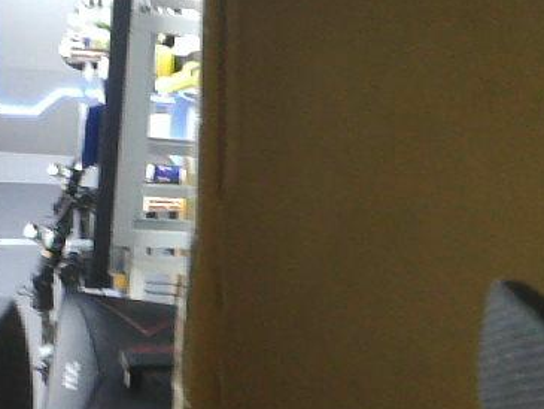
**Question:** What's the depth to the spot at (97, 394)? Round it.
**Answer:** approx. 5 ft

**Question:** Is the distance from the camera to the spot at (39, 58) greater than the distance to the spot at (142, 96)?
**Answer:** yes

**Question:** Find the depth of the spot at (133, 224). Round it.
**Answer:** approx. 6 ft

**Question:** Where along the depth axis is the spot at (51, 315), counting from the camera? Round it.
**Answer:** approx. 6 ft

